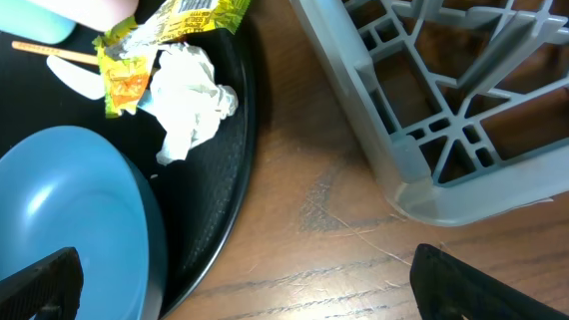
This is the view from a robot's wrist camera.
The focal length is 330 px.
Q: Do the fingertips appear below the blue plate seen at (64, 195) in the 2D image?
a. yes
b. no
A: a
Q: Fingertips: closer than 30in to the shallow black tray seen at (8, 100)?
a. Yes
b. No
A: a
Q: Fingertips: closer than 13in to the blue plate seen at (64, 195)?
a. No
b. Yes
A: b
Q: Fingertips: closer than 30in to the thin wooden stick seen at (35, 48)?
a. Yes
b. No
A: a
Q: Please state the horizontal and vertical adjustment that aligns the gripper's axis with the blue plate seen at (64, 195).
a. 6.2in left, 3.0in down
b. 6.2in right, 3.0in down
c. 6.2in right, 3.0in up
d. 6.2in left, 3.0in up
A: a
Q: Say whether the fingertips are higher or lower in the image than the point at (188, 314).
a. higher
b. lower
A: a
